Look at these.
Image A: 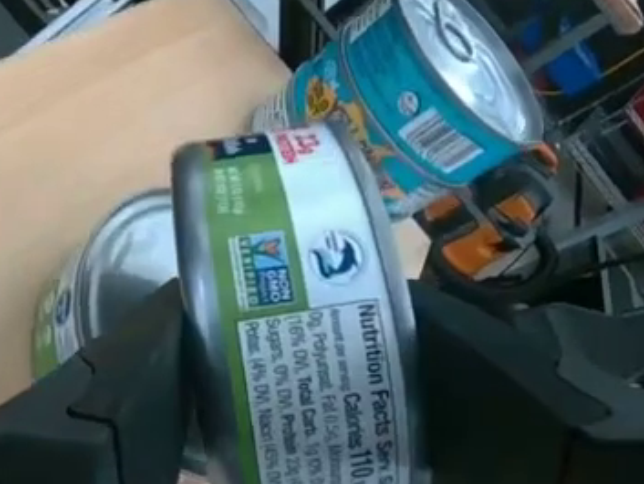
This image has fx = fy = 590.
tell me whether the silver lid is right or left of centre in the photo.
left
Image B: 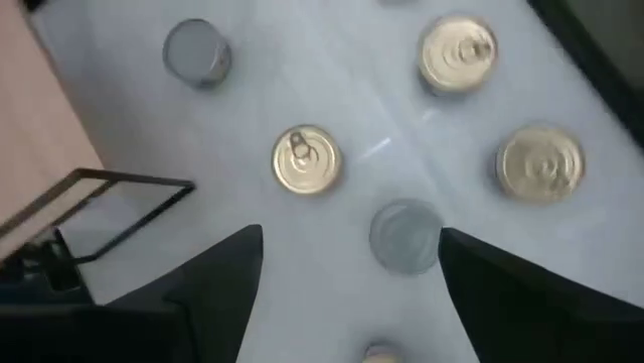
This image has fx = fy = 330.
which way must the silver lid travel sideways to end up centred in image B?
left
